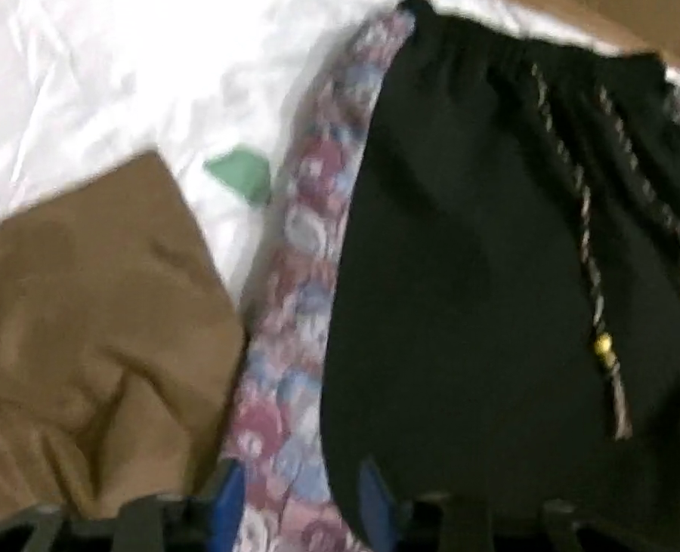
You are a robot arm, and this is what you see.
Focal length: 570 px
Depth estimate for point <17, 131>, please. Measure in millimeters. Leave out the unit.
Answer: 324
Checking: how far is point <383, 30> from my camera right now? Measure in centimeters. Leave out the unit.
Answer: 38.0
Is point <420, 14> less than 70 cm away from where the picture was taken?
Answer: yes
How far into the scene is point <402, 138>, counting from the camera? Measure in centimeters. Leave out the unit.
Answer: 35.5
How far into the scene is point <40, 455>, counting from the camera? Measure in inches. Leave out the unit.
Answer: 8.9
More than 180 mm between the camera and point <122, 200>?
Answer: yes
